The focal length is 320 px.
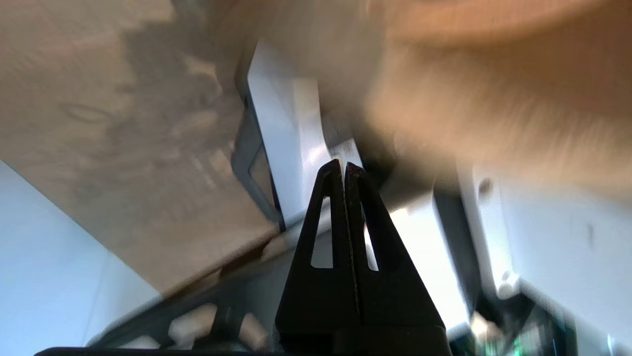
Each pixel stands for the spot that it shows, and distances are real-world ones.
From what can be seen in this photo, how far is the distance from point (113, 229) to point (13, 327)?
0.265m

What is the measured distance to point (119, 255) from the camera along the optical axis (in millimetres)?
782

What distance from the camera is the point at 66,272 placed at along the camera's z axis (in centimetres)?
64.6

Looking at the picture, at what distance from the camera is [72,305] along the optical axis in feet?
2.055

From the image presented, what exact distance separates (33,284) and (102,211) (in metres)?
0.186

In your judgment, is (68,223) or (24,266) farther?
(68,223)

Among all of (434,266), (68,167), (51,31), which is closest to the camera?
(434,266)

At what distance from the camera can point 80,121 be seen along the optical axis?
1.947 ft

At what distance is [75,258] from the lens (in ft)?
2.237

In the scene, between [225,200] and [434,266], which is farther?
[225,200]

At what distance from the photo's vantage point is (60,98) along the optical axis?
0.560m

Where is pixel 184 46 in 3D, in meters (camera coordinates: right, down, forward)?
(-0.240, -0.245, 0.573)

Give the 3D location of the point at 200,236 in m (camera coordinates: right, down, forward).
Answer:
(-0.298, 0.139, 0.810)

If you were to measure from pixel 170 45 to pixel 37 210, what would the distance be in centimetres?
44.0

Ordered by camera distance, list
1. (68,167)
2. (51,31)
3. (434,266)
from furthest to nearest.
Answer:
(68,167), (51,31), (434,266)

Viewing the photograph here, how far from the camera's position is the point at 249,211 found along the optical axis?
80.5 centimetres

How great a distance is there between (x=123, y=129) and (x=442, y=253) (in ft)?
2.084

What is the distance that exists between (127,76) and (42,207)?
34.7 centimetres

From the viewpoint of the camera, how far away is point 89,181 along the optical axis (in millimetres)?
662

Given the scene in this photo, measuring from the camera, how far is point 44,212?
2.159 ft

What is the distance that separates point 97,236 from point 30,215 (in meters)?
0.140

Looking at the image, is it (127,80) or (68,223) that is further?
(68,223)

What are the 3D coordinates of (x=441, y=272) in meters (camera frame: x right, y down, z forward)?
(0.096, 0.071, 0.245)
